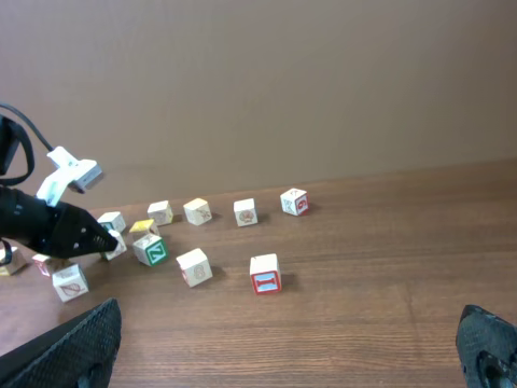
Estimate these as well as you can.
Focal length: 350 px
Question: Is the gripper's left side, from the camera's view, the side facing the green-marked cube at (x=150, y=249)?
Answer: Yes

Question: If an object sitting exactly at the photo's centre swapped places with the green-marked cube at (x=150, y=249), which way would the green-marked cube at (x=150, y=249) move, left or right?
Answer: Right

